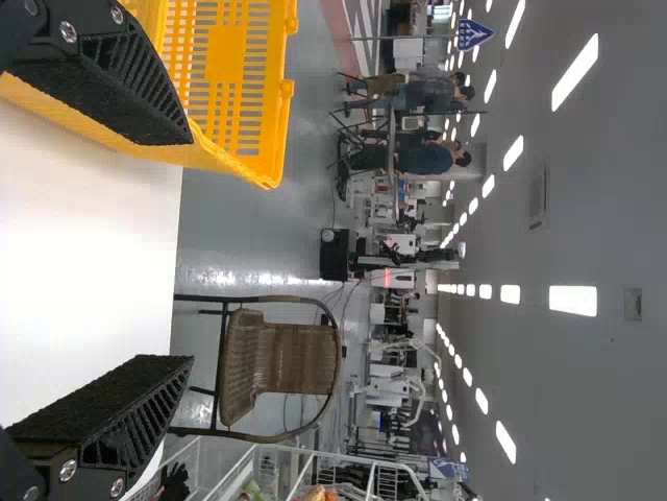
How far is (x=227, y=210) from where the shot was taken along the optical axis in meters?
2.359

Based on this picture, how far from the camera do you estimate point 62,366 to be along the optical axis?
0.442m

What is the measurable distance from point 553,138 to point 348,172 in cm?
259.0

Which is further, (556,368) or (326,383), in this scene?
(556,368)

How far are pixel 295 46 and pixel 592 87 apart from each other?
2.903 m

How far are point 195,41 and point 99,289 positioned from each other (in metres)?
0.333

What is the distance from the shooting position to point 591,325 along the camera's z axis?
12.451 ft

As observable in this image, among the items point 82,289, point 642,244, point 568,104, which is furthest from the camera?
point 568,104

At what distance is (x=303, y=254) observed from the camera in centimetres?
395.7

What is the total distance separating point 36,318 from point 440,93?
5.455m

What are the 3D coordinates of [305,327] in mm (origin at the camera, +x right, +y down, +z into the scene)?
(-149, 367, 1904)

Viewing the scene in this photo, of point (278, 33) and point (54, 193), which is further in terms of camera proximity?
point (278, 33)

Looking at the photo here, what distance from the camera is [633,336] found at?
310.8cm

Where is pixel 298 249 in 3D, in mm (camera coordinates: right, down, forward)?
(-363, 17, 3790)

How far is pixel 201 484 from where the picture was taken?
219.6cm

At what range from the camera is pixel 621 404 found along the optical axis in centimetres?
322.5

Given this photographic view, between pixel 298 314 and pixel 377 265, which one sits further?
pixel 377 265

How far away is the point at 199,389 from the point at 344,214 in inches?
167.58

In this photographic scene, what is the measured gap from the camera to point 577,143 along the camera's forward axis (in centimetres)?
425.8

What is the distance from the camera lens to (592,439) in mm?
3676

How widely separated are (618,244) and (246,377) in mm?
3244

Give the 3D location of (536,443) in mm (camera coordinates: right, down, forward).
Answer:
(2473, 2440, 5084)

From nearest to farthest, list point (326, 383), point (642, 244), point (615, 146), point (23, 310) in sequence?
1. point (23, 310)
2. point (326, 383)
3. point (642, 244)
4. point (615, 146)
